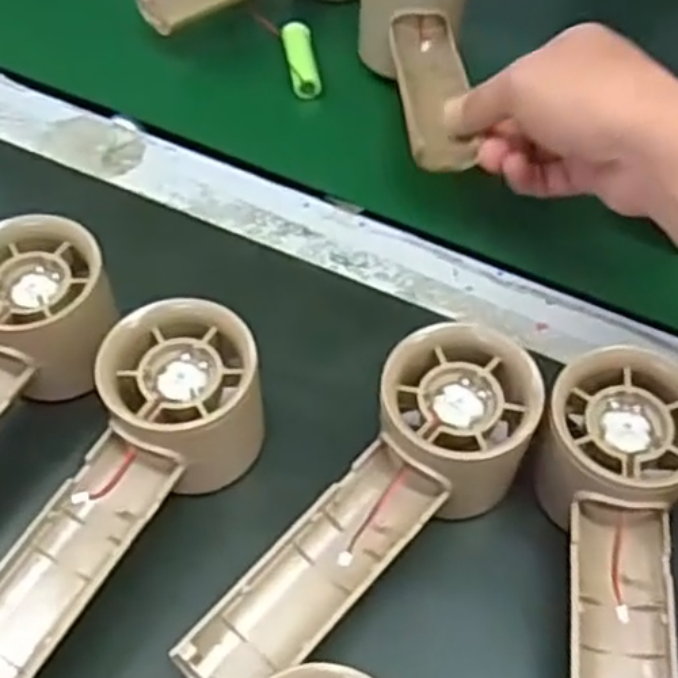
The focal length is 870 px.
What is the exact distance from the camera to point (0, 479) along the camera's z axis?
376 mm

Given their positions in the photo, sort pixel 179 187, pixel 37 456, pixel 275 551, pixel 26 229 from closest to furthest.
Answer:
pixel 275 551
pixel 26 229
pixel 37 456
pixel 179 187

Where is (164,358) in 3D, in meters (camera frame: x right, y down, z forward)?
(-0.065, 0.007, 0.328)

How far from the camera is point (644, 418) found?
0.313 m

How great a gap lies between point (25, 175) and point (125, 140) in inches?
2.11

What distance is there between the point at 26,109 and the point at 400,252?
0.727 ft

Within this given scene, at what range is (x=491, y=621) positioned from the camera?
12.46 inches

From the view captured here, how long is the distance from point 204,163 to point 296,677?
0.282 m

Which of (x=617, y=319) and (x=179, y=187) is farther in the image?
(x=179, y=187)

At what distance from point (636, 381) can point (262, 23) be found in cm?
32.4

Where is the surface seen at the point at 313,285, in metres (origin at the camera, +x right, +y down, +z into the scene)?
(-0.011, -0.024, 0.399)

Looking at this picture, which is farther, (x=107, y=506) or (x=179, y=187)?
(x=179, y=187)

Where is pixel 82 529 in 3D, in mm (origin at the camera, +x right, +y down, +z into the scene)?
(-93, 69, 315)

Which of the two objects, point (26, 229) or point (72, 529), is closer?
point (72, 529)

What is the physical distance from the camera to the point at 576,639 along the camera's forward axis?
0.283m

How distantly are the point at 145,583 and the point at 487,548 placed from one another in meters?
0.130

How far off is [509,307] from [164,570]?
0.622 feet

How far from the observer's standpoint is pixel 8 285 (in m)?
0.350

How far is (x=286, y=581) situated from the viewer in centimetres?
30.2

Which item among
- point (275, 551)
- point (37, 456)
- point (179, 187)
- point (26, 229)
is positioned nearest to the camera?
point (275, 551)

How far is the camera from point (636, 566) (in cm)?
30.1

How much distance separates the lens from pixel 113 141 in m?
0.462

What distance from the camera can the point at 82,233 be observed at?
35.1cm
